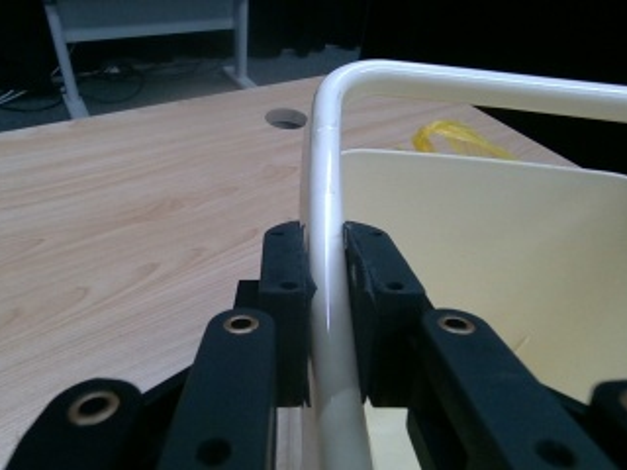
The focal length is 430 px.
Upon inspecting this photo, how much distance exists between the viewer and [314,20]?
86.64 inches

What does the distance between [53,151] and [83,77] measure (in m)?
1.693

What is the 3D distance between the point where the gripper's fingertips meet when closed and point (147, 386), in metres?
0.176

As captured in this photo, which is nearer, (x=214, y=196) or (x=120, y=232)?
(x=120, y=232)

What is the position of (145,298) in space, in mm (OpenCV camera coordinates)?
(-114, 43, 281)

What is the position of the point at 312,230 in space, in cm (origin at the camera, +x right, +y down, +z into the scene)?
(0.0, -0.1, 10.0)

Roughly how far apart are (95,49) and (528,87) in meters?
2.071

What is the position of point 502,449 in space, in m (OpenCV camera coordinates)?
(0.021, 0.024, 0.048)

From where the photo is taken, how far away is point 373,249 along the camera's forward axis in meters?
0.089

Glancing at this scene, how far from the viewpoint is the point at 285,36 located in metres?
2.157

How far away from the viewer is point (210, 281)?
0.300 meters

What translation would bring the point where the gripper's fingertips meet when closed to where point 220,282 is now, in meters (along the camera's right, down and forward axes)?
(-0.068, 0.027, 0.187)

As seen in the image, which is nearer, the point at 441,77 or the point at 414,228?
the point at 441,77

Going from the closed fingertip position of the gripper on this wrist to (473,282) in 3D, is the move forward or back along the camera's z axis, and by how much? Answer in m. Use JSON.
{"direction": "forward", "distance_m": 0.101}

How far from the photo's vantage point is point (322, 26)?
224.8cm

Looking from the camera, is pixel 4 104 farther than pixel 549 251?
Yes

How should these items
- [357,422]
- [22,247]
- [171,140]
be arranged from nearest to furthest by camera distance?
[357,422], [22,247], [171,140]

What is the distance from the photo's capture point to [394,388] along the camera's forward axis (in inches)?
3.09

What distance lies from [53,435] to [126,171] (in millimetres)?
366

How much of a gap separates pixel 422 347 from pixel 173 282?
0.829ft

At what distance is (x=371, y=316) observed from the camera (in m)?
0.076

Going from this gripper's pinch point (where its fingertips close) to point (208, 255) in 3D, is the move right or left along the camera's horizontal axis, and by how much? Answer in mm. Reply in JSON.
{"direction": "left", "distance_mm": 81}

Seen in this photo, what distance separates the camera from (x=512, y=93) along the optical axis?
172 mm

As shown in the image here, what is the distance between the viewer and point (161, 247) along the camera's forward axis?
1.040 feet

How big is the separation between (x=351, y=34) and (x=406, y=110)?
2.084m

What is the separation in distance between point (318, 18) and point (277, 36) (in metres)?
0.252

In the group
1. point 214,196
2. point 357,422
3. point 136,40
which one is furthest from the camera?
point 136,40
